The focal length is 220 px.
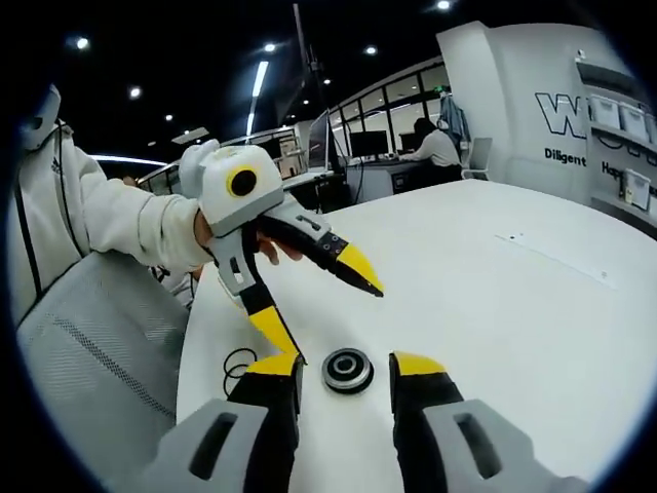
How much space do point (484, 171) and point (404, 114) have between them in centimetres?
251.4

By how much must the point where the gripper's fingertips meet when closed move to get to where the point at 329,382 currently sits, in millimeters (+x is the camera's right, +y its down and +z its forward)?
(-12, 45, 29)

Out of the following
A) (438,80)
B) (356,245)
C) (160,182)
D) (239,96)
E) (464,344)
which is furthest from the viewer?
(160,182)

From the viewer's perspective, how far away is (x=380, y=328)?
0.221 m

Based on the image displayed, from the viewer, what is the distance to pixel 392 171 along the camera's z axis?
200.7cm

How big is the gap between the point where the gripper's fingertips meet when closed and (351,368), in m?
0.048

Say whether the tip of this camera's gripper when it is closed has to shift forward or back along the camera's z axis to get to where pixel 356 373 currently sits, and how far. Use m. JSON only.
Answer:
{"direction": "forward", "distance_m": 0.030}

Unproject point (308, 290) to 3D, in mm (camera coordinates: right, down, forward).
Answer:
(-44, 55, 312)

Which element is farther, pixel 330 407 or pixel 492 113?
pixel 492 113

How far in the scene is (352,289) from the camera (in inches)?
11.63

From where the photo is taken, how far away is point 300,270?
1.212 feet

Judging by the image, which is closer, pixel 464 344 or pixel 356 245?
pixel 464 344

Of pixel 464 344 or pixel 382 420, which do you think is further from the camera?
pixel 464 344

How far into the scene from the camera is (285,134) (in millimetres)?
5010

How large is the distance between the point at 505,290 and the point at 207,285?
1.664 ft

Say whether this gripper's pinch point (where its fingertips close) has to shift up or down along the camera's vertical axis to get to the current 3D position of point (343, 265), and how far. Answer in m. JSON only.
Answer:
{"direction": "up", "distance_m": 0.051}

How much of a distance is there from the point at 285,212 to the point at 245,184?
0.051 metres

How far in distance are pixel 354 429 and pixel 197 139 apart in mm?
6293

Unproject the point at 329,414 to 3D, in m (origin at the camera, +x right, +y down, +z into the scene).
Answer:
(-0.008, 0.131, 0.140)

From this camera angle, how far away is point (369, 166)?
7.133ft

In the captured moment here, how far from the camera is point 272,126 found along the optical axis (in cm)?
498.7

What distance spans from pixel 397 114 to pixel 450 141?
233.8cm

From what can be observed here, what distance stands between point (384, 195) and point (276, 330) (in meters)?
2.188

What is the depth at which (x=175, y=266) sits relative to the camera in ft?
0.691

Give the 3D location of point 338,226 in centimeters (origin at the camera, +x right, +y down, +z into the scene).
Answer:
(-0.1, -6.4, 54.1)

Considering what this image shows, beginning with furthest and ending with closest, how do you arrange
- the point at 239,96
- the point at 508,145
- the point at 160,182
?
the point at 160,182 > the point at 239,96 > the point at 508,145

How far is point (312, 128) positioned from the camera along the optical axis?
87.8 cm
